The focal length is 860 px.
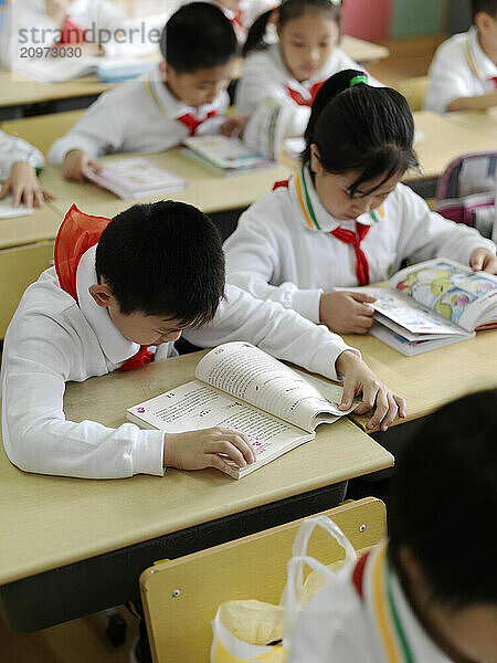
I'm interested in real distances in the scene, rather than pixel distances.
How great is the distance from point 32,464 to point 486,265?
113cm

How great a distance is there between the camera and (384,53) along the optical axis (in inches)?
166

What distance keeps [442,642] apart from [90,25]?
3905 millimetres

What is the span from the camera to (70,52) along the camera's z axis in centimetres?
373

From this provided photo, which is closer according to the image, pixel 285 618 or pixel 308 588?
pixel 285 618

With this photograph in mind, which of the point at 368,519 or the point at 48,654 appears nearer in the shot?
the point at 368,519

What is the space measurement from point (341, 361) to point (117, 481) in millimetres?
489

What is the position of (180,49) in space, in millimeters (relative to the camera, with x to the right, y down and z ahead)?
(-216, -899, 2727)

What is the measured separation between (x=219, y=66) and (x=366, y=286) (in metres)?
1.10

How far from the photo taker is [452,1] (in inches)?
278

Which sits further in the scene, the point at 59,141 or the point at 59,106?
the point at 59,106

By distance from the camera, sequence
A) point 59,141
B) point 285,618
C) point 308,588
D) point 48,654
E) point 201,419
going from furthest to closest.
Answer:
1. point 59,141
2. point 48,654
3. point 201,419
4. point 308,588
5. point 285,618

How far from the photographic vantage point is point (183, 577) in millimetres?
1149

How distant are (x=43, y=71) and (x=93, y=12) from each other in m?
0.77

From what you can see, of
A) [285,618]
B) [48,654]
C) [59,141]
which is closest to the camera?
[285,618]

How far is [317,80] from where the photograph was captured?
339cm

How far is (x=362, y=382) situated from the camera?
1.50 metres

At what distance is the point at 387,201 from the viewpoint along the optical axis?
207cm

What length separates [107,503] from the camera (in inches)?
48.7

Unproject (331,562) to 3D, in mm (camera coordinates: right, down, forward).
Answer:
(127, 351, 1300)

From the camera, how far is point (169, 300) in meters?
1.34

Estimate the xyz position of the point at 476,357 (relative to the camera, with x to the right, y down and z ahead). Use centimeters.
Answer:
(44, 5, 166)

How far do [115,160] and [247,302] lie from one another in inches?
49.0
